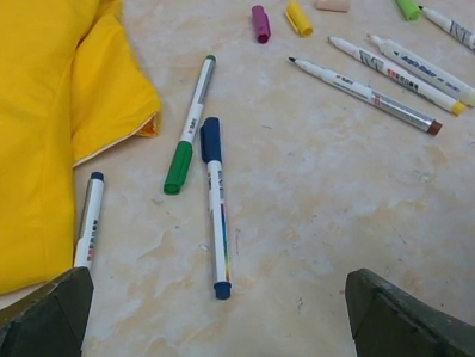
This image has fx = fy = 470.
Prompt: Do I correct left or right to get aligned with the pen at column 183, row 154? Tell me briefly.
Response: Should be left.

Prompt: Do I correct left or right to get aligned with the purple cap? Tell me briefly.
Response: Should be right.

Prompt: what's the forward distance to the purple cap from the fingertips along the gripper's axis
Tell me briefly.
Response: Approximately 32.8 cm.

